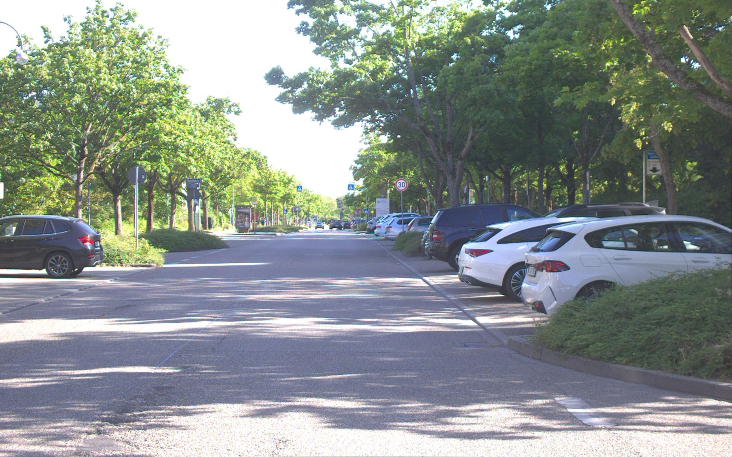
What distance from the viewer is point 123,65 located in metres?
62.0

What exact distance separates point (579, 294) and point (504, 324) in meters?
3.01

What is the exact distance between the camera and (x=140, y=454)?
849cm

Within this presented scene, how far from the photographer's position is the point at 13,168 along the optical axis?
201 ft

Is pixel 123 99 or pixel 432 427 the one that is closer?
pixel 432 427

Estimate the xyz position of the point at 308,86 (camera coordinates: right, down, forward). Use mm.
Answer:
(-2028, -5005, 47853)

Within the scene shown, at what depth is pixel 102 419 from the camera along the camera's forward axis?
987cm

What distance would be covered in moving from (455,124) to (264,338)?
42.2 m

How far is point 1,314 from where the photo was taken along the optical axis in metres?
21.2

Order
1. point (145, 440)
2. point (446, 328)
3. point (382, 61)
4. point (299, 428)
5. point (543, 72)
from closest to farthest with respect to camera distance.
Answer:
point (145, 440) → point (299, 428) → point (446, 328) → point (543, 72) → point (382, 61)

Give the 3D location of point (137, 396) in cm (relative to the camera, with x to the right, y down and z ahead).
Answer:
(-192, 146, 1107)

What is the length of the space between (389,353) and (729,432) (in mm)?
5779

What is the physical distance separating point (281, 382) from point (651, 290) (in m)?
4.46

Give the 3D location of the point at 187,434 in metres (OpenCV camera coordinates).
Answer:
(-1.26, 1.51, 9.39)

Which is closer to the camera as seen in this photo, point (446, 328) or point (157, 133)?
point (446, 328)

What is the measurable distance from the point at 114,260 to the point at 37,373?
20.3m

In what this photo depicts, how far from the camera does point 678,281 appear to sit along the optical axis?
47.3 ft

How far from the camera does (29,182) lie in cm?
6391

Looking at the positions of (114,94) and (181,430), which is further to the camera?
(114,94)

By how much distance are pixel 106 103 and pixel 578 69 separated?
3113cm

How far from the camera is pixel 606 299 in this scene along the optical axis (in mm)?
15979

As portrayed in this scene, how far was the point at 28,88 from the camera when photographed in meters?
58.2

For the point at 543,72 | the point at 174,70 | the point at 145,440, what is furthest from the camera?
the point at 174,70
